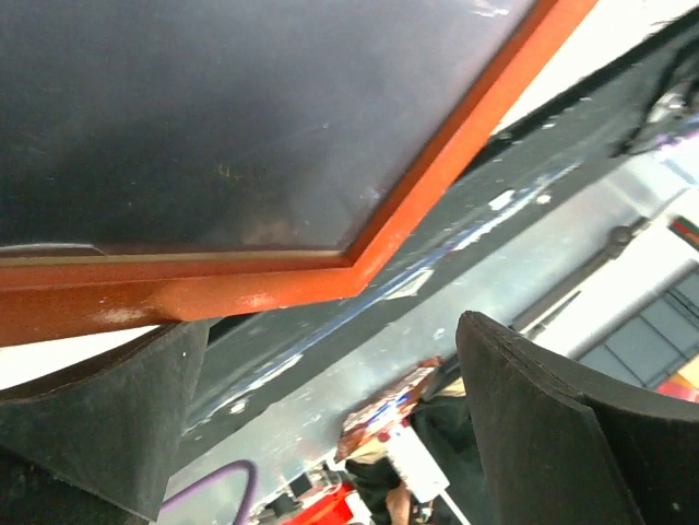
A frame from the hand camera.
- Please determine how far apart point (523, 158) and point (397, 193) are.
[1] 2.4 inches [2] 7.1 inches [3] 1.4 inches [4] 4.1 inches
- 4
- camera to point (464, 101) distance pls
[1] 43.1 inches [2] 6.0 inches [3] 22.4 inches [4] 11.6 inches
- 2
- Estimate the distance that separates point (394, 405) and point (449, 53).
[1] 12.5 inches [2] 27.0 inches [3] 8.5 inches [4] 18.3 inches
- 4
- what is distance of point (397, 193) to the camera
[1] 3.2 inches [2] 6.8 inches [3] 1.5 inches [4] 0.7 inches
- 2
- Could you estimate how far point (585, 78) is from the camera?
[1] 2.9 inches [2] 5.7 inches [3] 8.1 inches [4] 4.1 inches
- 3
- Need the camera-distance difference: point (394, 405) minus point (523, 158).
[1] 5.4 inches [2] 11.7 inches
- 2
